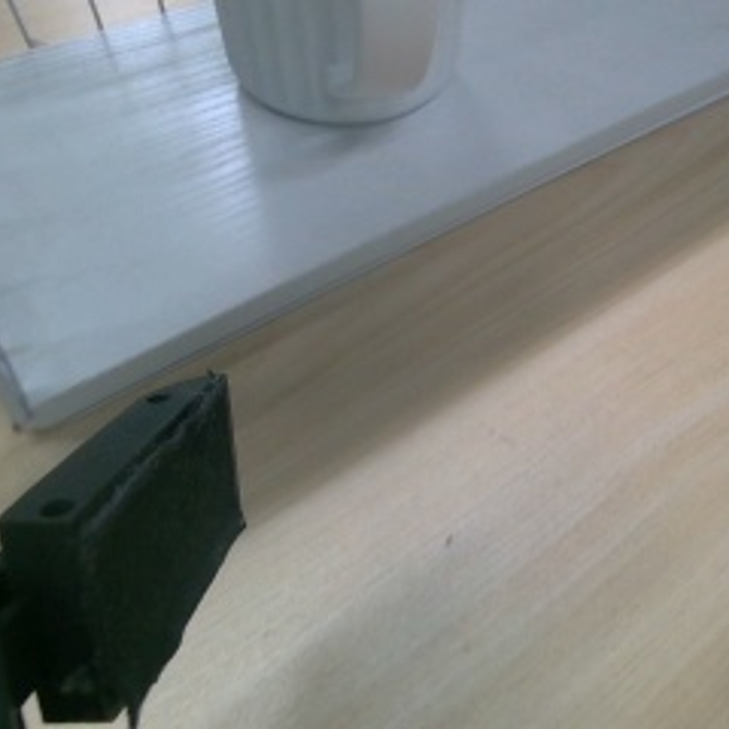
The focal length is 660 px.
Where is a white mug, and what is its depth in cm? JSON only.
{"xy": [341, 62], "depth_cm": 20.0}
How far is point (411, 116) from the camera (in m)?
0.226
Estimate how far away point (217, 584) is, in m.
0.146
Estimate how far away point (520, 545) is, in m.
0.157
